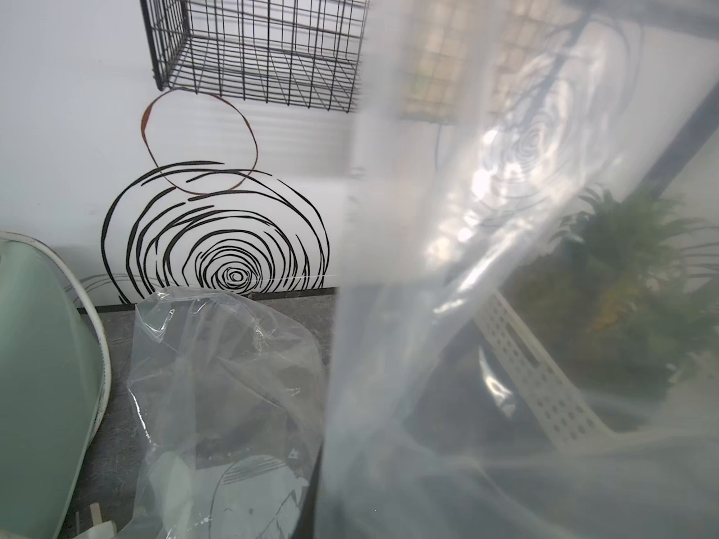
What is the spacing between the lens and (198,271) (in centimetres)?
43.5

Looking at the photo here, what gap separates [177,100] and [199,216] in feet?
0.433

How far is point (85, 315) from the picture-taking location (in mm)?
278

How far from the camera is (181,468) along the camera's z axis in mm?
252

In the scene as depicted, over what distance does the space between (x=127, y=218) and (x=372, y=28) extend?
13.84 inches

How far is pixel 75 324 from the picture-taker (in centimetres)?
26.6

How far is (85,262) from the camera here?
1.217 feet

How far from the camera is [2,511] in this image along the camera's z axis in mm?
167

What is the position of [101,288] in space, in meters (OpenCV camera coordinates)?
(-0.362, 0.025, 0.397)

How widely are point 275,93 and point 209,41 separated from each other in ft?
0.240

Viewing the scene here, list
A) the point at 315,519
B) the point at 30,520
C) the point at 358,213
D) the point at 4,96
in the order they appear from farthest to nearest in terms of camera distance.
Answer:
the point at 358,213 > the point at 4,96 > the point at 30,520 > the point at 315,519

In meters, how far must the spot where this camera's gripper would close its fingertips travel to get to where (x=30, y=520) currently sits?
0.261

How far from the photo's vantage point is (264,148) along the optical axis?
0.364 metres

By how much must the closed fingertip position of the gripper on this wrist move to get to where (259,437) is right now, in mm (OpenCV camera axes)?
(-101, 116, 219)

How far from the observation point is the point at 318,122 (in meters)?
0.367

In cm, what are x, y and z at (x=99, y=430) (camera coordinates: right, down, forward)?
(-26.4, 15.3, 28.5)

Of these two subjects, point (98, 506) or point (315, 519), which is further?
point (98, 506)

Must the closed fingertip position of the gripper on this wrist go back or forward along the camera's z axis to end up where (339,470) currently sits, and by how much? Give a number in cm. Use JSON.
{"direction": "back", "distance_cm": 2.1}

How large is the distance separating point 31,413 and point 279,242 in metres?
0.309

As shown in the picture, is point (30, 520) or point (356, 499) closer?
point (356, 499)

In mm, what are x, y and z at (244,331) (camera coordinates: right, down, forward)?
(-110, 55, 279)

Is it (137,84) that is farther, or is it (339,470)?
(137,84)

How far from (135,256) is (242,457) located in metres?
0.286

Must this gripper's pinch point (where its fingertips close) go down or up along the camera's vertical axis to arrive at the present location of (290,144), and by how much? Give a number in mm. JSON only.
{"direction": "up", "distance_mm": 198}

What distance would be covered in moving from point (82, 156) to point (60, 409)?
0.241 metres

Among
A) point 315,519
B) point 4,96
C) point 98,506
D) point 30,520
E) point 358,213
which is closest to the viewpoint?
point 315,519

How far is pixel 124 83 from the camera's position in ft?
0.922
